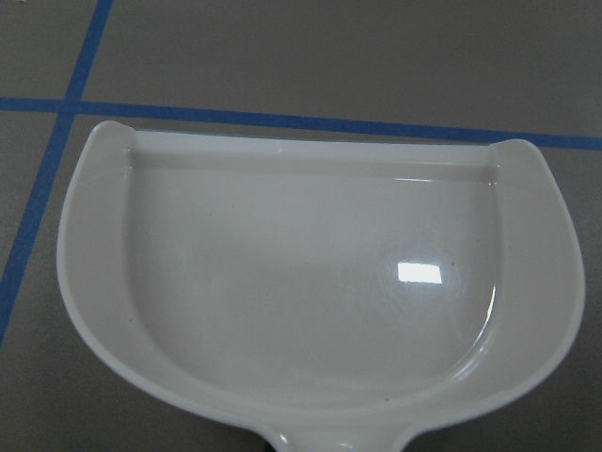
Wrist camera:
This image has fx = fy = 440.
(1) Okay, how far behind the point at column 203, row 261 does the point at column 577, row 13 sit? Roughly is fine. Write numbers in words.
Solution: Ten centimetres.
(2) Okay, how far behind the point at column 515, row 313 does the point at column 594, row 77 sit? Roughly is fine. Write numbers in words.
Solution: Eight centimetres.
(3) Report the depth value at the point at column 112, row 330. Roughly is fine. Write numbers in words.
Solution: Twenty centimetres.
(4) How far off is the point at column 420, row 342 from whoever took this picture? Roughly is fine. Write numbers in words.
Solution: Twenty-two centimetres.
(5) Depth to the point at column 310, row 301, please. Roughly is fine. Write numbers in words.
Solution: Twenty-two centimetres.
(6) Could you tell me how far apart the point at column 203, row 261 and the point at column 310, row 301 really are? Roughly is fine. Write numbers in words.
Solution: Six centimetres.
